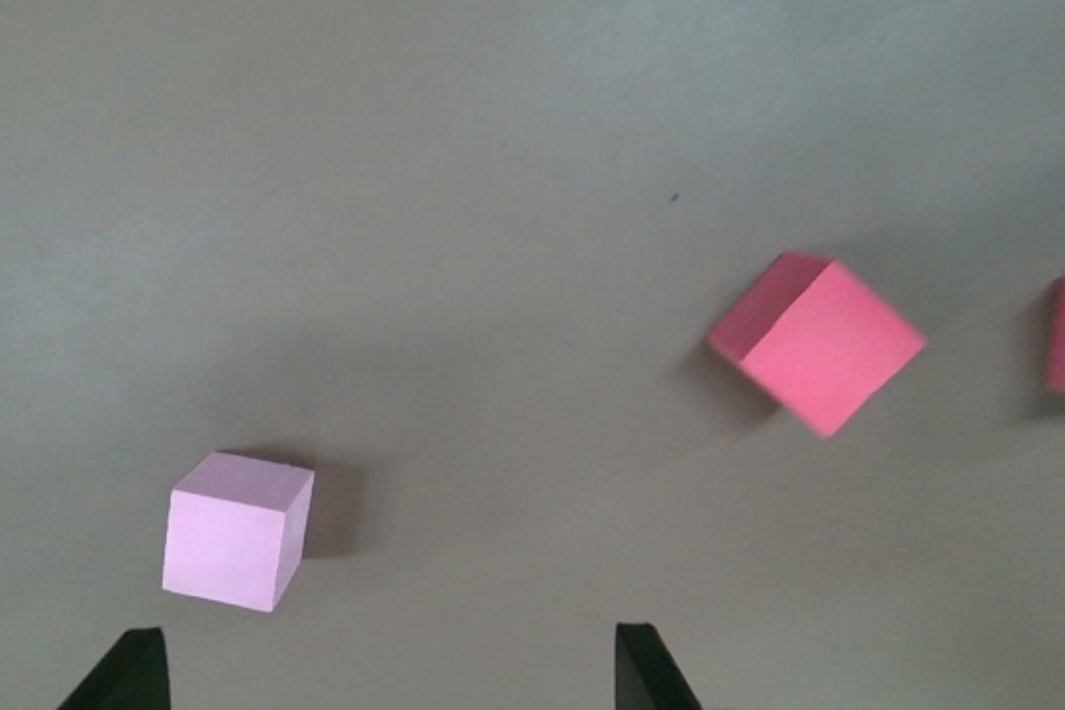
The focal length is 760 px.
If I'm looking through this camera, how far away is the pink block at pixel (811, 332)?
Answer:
The pink block at pixel (811, 332) is at a depth of 34.9 centimetres.
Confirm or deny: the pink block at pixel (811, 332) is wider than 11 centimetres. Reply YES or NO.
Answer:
NO
